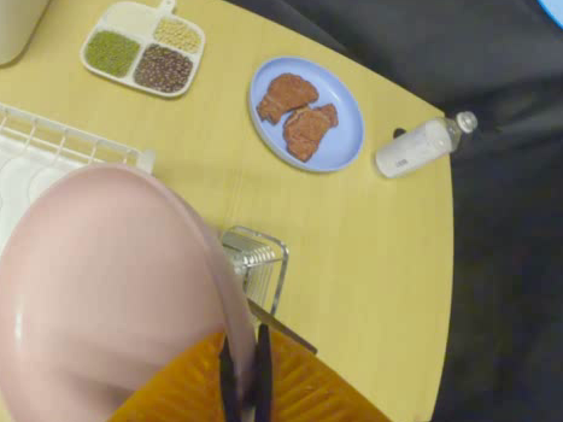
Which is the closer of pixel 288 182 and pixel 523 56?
pixel 288 182

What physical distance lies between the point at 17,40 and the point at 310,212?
1.642ft

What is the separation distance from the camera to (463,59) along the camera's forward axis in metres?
0.754

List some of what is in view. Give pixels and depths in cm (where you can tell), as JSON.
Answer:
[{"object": "pink plate", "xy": [104, 296]}, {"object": "table", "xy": [363, 277], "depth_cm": 59.8}, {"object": "small wire basket", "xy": [261, 259]}, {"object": "small bottle", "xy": [423, 145], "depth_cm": 57.8}]

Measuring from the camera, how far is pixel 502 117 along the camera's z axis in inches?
34.46

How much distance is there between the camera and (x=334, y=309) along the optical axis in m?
0.558

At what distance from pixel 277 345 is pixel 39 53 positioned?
54.3cm

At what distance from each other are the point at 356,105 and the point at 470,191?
0.675m

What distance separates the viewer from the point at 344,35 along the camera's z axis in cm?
78.8

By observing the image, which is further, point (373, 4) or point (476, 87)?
point (476, 87)

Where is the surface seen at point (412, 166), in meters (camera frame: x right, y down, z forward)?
(0.217, -0.080, 0.621)

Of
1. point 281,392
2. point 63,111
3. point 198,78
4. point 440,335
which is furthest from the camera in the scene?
point 440,335

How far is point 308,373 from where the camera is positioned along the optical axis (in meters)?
0.113

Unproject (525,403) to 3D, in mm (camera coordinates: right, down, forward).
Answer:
(608, 550, 718)

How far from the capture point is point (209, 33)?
582 millimetres

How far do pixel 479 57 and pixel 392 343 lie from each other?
0.690m

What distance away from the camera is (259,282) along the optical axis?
0.511 meters

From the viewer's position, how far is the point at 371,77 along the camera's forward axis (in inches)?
29.46
